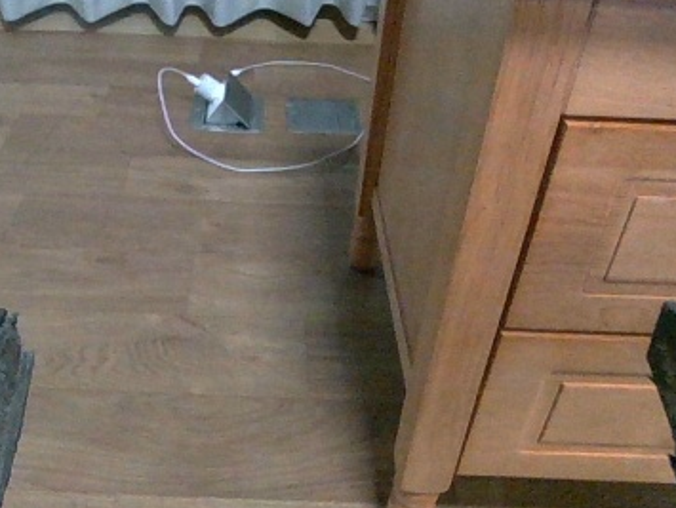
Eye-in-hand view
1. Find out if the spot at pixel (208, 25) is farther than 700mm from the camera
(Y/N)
Y
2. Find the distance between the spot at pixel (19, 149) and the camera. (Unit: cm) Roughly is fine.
About 108cm
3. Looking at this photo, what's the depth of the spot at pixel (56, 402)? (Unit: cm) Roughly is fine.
About 75cm
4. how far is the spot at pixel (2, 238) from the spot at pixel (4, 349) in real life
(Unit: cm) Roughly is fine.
About 92cm
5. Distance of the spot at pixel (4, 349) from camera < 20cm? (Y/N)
Y
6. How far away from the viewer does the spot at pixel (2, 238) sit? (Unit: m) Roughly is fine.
About 0.93m
